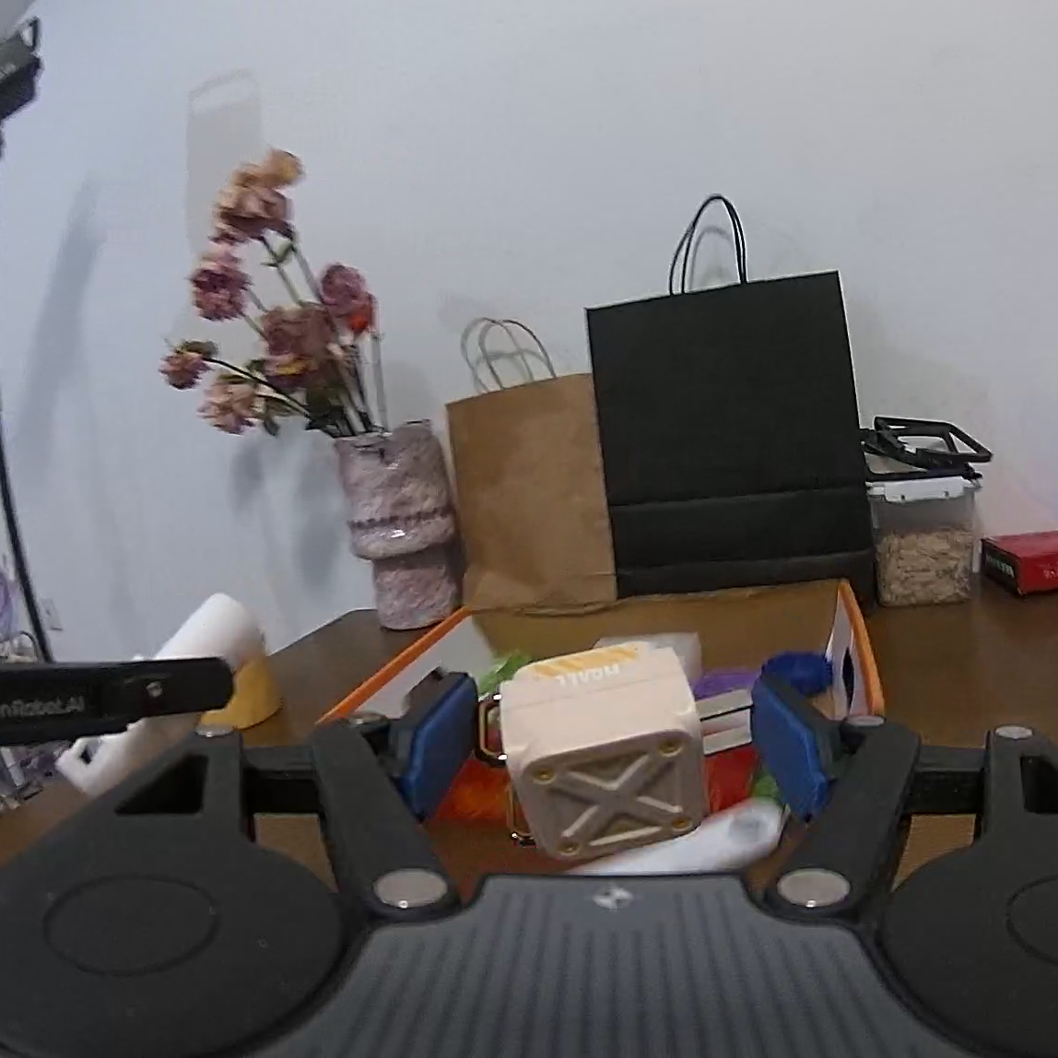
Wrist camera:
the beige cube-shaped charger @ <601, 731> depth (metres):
0.124
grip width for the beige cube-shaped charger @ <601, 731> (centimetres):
3.7
